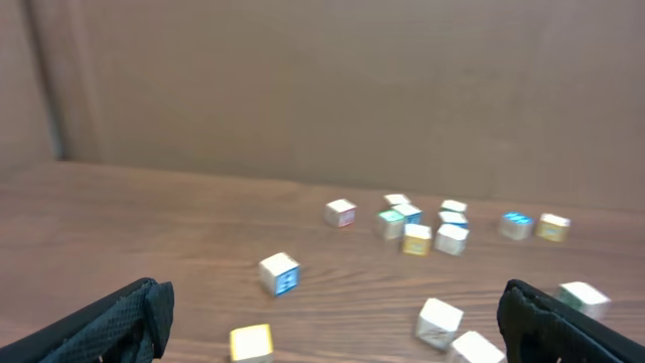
Q: What's the distance to the small cube at pixel column 252, row 344 from the camera position?
A: 267 mm
Q: In the direction the gripper is pointing, how far off is the white cube at pixel column 469, row 343?
A: 124 mm
Q: Relative to my fingertips, how far to the side is the small cube at pixel column 252, row 344?
A: left by 58 mm
Q: Where does the small cube at pixel column 252, row 344 lie vertically with respect to the gripper's line of approach, according to the wrist camera?
A: down by 164 mm
